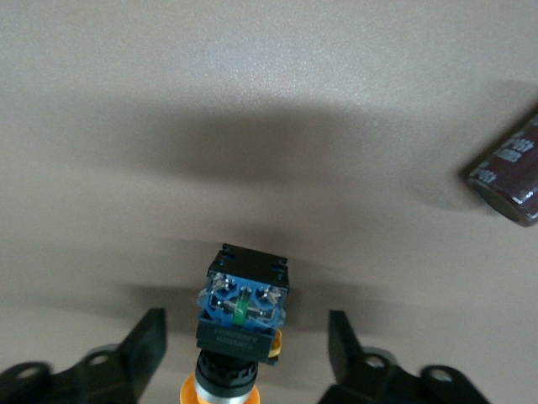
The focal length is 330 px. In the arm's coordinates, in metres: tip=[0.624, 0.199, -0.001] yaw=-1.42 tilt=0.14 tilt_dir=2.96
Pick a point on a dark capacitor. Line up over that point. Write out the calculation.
Dark capacitor: at (505, 178)
Going straight down, the gripper lands at: (249, 321)
Gap right in the picture: about 0.102 m
Gap up in the picture: about 0.076 m
Picture right, in the arm's axes = (cos(yaw), sin(yaw)) = (cos(-1.42), sin(-1.42)) = (0.150, -0.989)
Picture up, in the arm's axes = (-sin(yaw), cos(yaw)) = (0.989, 0.150)
Move = gap right * picture right + gap up * picture up = 0.102 * (0.150, -0.989) + 0.076 * (0.989, 0.150) = (0.090, -0.089) m
Target = tip + move = (0.624, 0.199) + (0.090, -0.089) = (0.714, 0.110) m
Length of the move = sqrt(0.090^2 + (-0.089)^2) = 0.127 m
Already lined up (within 0.02 m)? 0.127 >= 0.02, so no
